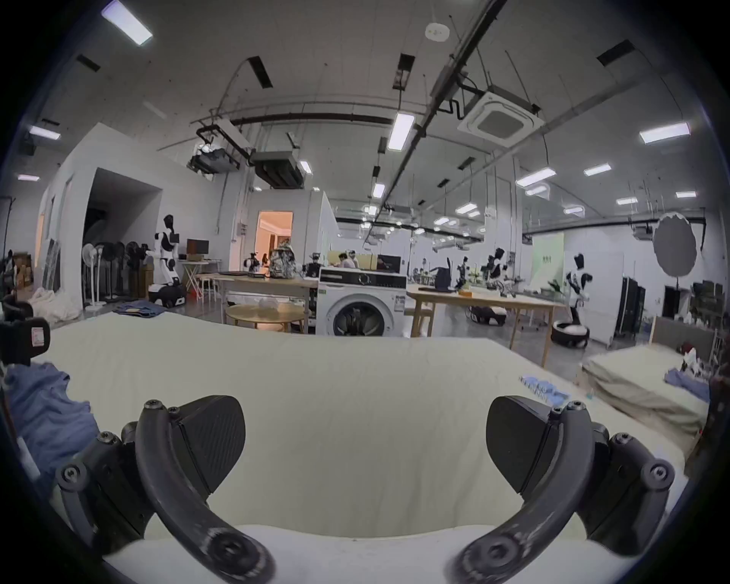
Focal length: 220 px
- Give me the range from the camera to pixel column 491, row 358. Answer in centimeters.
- around 76.7 centimeters
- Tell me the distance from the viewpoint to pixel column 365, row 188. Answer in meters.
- around 8.718 meters
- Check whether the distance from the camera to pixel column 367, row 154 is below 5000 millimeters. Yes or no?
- no
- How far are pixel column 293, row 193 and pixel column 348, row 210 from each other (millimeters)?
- around 3211 millimeters
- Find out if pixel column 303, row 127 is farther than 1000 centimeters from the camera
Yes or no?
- no
